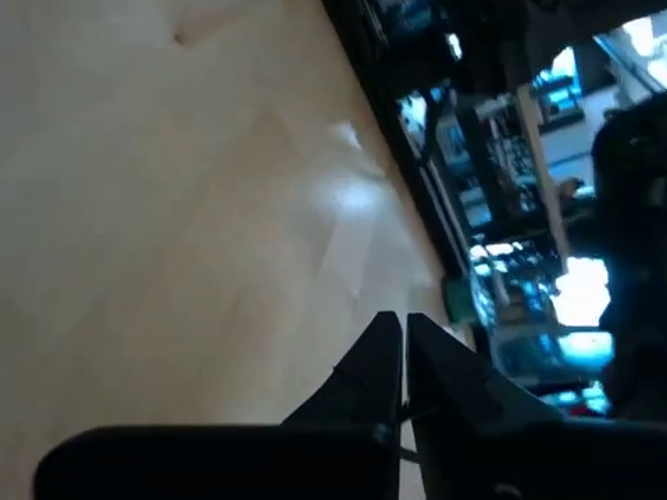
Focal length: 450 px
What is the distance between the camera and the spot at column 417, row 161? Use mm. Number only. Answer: 483
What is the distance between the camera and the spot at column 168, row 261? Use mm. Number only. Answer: 162
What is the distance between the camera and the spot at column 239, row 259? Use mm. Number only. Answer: 200
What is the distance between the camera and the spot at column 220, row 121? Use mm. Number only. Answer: 211
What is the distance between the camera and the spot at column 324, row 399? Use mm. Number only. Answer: 64
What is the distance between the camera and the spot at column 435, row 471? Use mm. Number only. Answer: 73
